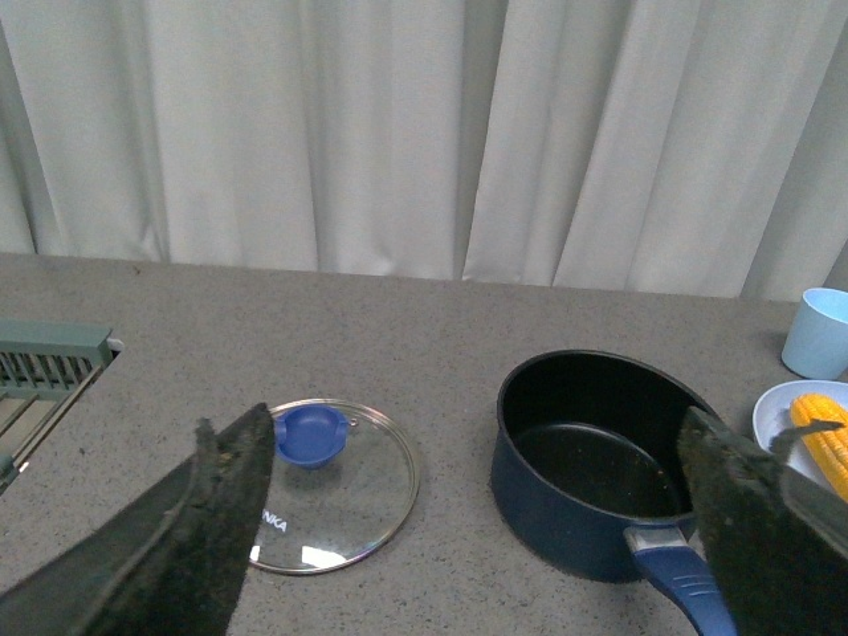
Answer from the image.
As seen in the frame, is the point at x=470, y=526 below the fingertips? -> yes
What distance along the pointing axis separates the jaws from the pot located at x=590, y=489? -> ~0.228 m
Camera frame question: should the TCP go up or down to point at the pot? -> down
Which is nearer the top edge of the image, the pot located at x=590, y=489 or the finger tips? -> the finger tips
